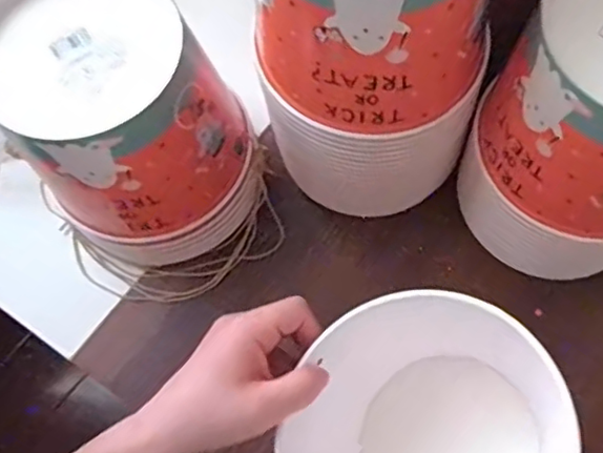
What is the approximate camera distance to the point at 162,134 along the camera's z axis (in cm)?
41.2

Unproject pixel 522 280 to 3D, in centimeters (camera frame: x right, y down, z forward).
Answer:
(18.9, 4.6, 51.6)

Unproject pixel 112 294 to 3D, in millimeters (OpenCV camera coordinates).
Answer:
(-150, 56, 543)

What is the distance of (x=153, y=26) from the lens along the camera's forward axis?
409 mm

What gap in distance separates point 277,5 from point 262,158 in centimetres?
19.9

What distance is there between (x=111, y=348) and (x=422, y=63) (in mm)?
340

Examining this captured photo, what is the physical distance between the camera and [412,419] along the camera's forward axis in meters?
0.466

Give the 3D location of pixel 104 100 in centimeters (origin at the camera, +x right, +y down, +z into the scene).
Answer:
(-11.6, -7.6, 40.1)

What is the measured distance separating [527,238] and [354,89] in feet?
0.678

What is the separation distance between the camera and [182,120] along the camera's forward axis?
0.419m

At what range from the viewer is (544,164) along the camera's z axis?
0.382 metres

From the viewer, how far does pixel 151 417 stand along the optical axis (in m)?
0.365

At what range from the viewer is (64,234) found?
55.8cm

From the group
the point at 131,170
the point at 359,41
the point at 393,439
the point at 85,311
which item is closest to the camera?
the point at 359,41

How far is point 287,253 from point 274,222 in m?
0.029

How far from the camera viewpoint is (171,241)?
54.8 cm

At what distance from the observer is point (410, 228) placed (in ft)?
1.775

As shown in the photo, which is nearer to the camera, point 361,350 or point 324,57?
point 324,57

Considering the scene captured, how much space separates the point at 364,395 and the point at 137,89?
0.270 m

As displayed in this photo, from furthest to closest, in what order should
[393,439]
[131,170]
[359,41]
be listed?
[393,439]
[131,170]
[359,41]

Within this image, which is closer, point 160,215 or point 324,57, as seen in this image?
point 324,57

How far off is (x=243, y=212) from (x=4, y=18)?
219 millimetres

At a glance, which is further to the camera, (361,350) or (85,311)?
(85,311)
